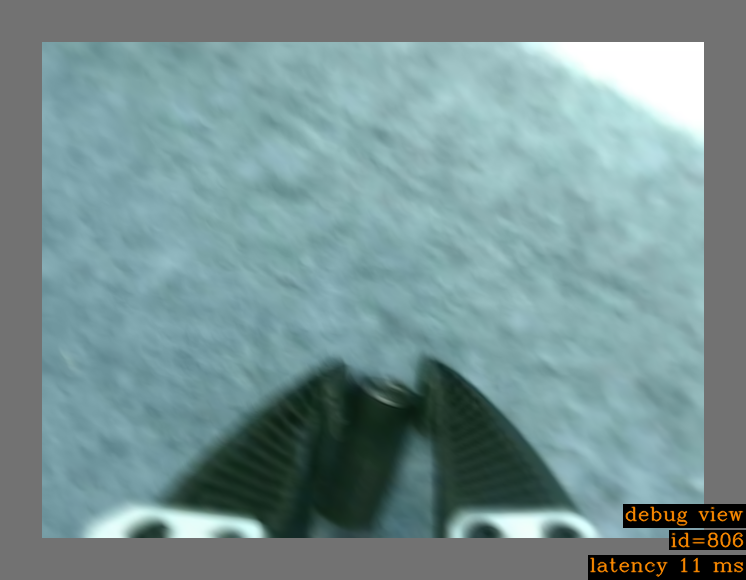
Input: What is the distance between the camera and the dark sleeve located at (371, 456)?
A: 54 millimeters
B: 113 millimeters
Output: B
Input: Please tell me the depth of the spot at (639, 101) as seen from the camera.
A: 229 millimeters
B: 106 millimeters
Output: B
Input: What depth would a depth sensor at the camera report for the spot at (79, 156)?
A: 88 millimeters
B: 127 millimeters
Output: B
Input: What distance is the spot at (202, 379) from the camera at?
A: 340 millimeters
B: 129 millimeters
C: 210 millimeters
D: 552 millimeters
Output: B
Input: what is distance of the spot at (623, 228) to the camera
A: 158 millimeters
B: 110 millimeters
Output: B
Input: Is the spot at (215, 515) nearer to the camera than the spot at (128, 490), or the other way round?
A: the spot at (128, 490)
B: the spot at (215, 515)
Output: B
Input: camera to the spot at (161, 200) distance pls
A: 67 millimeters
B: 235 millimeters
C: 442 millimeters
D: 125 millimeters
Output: D
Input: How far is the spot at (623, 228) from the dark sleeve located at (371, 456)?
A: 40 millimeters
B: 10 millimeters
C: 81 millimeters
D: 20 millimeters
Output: C
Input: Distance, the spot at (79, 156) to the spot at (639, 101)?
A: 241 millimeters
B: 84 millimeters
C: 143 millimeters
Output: C
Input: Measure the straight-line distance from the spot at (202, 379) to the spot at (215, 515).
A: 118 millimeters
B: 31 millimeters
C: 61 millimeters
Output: C
